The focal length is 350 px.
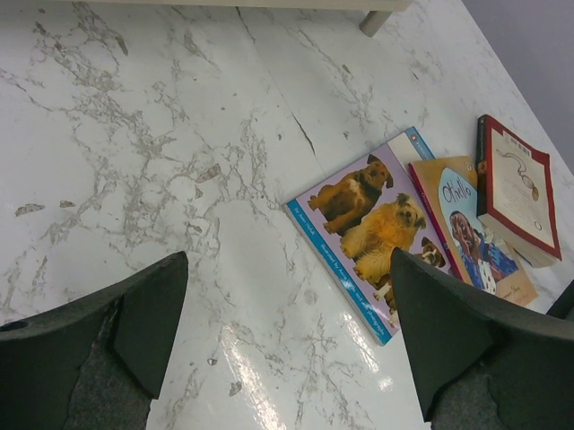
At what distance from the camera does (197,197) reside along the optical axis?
28.5cm

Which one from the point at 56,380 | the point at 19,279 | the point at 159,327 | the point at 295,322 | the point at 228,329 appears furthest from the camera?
the point at 295,322

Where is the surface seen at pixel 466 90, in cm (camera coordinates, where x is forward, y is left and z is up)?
(55.2, -27.6, 20.0)

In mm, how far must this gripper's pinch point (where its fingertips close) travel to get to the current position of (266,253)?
148

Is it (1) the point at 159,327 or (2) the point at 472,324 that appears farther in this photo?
(1) the point at 159,327

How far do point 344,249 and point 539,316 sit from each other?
9.68 inches

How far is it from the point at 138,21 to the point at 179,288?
0.955 feet

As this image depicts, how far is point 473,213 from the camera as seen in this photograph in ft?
1.399

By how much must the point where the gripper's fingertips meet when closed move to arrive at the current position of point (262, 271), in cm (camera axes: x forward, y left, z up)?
(13.9, 2.3, -2.7)

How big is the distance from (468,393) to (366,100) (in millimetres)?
392

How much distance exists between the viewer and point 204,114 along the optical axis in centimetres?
31.6

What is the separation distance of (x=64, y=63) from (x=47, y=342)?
0.945 ft

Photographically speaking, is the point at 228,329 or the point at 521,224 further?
the point at 521,224

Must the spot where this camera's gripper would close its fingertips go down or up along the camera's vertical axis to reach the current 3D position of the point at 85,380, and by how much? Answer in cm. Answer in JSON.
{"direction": "down", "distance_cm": 1.7}

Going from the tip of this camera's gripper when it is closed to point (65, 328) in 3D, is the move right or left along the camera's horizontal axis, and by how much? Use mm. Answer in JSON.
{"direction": "left", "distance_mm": 46}

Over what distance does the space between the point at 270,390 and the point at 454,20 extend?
2.214ft

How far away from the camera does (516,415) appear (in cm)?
7.0

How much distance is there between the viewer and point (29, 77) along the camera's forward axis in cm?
25.8

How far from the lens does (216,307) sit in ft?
0.856

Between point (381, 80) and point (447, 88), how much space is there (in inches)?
5.37

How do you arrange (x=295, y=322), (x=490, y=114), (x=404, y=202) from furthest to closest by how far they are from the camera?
(x=490, y=114), (x=404, y=202), (x=295, y=322)

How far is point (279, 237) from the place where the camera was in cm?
30.6

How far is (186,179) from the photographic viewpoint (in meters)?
0.286

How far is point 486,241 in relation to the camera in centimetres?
42.0

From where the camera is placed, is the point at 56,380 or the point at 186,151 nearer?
the point at 56,380

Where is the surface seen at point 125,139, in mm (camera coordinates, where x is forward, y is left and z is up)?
(275, 132, 61)

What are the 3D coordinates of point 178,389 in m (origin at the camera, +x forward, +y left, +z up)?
(0.231, 0.076, -0.115)
